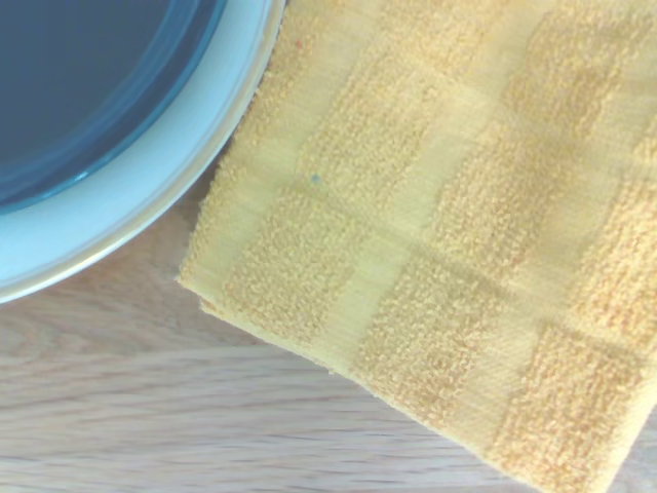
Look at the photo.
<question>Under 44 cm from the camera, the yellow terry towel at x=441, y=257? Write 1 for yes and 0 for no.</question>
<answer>1</answer>
